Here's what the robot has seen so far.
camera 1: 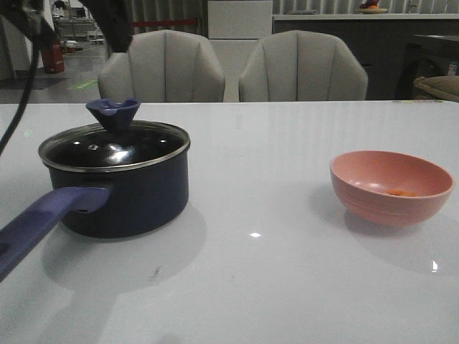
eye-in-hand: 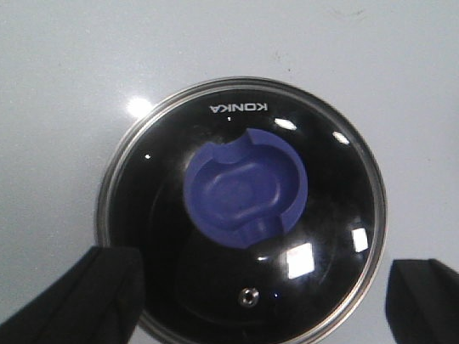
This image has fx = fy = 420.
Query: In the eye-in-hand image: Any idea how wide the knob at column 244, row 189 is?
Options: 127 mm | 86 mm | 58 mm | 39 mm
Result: 58 mm
